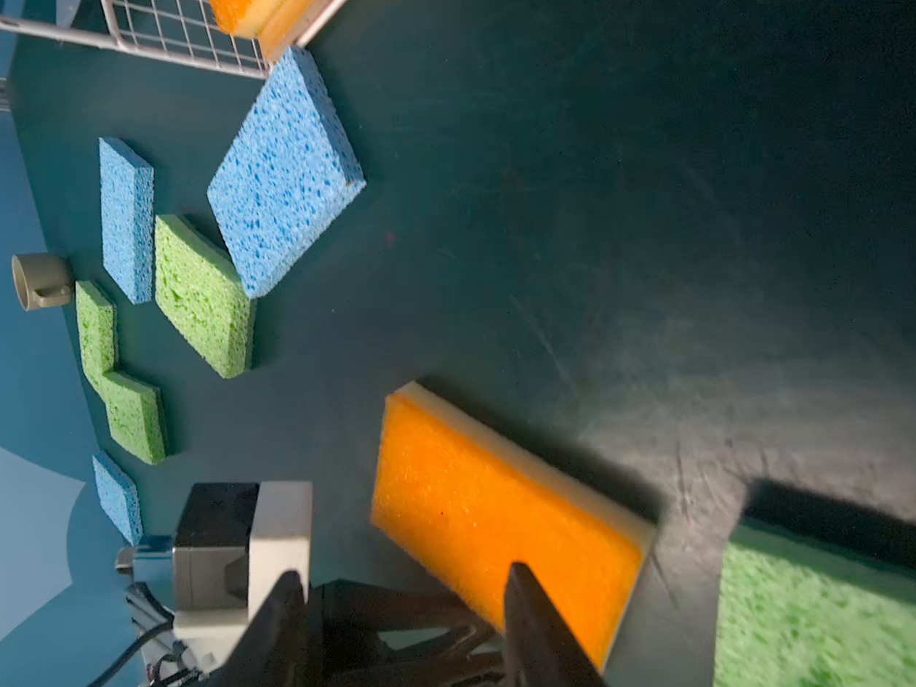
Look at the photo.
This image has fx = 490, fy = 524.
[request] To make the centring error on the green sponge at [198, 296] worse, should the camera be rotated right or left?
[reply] right
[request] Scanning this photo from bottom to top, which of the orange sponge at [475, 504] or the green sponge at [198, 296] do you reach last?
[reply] the green sponge
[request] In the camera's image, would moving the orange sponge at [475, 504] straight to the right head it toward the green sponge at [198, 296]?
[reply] no
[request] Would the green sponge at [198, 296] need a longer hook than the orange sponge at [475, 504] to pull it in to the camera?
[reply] yes
